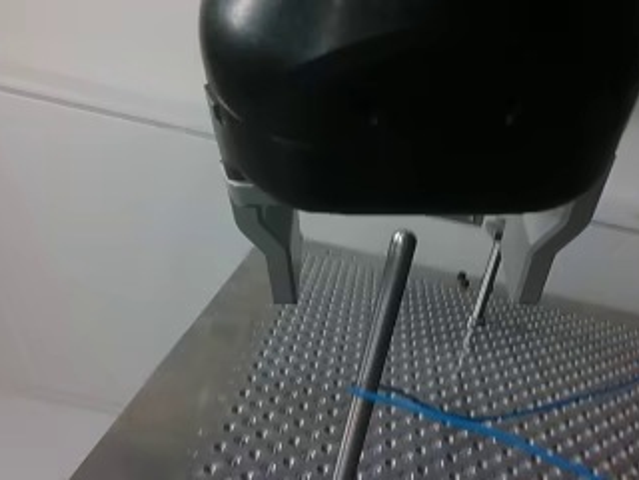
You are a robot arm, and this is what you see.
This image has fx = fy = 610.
In camera coordinates, point (420, 231) has a depth of 121.1 centimeters.
The camera sees the slim upright metal post at (380, 331) at a depth of 28.0 centimeters.
From the lens, point (438, 401) is about 44.4 centimeters away.
For point (234, 291) versus point (94, 265), the deeper object is point (94, 265).
The camera sees point (84, 445) at a depth of 131.1 centimeters.
Between point (466, 439) and point (142, 35), the one lying at greater depth is point (142, 35).
